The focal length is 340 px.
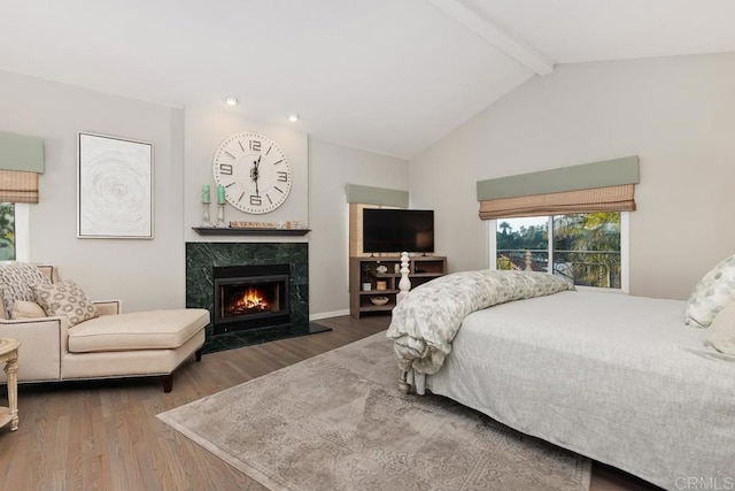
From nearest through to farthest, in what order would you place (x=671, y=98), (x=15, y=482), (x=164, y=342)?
1. (x=15, y=482)
2. (x=164, y=342)
3. (x=671, y=98)

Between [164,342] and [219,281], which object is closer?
[164,342]

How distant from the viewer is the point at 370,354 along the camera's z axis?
307cm

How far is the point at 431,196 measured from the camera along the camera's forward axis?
5.22 metres

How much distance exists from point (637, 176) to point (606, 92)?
93cm

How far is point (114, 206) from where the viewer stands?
128 inches

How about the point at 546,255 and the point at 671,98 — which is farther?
the point at 546,255

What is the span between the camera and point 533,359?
63.4 inches

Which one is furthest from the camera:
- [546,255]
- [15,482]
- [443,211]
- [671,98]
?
[443,211]

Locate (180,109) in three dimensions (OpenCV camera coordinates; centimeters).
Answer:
(-196, -142, 359)

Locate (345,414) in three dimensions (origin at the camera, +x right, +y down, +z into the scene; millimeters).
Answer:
(-131, 990, 2004)

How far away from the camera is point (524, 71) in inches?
155

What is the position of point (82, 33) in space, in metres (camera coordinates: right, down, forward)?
(-2.15, -1.59, 2.58)

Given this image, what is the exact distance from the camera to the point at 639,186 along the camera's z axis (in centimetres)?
334

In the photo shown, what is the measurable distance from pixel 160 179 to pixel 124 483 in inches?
113

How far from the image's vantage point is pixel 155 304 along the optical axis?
349 centimetres

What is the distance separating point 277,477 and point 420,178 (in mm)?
4586

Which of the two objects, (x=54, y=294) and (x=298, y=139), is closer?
(x=54, y=294)

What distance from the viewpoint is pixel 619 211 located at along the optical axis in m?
3.43

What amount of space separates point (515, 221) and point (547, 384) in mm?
3112

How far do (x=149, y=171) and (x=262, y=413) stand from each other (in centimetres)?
272

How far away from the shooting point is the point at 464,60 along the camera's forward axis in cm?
355

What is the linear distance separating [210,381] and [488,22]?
370 centimetres
